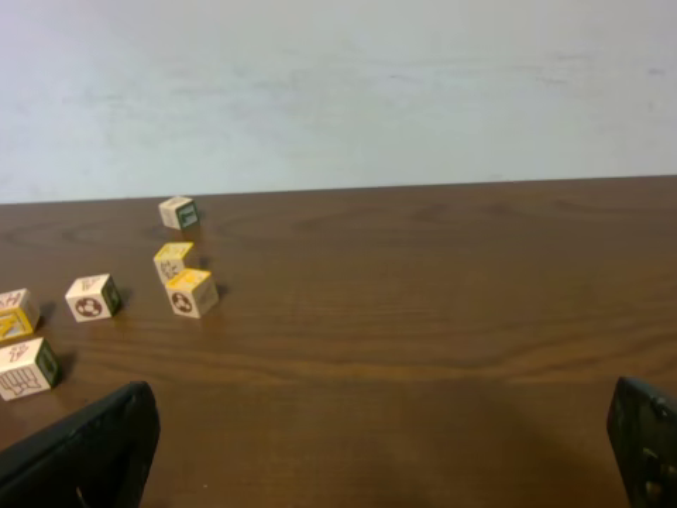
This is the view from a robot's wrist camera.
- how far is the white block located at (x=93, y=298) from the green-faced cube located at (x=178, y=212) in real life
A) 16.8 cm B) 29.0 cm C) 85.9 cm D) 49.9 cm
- A
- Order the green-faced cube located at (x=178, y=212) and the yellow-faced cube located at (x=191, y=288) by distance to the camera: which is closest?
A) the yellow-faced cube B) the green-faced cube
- A
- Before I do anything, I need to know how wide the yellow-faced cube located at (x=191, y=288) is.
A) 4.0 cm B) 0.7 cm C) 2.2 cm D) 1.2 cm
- A
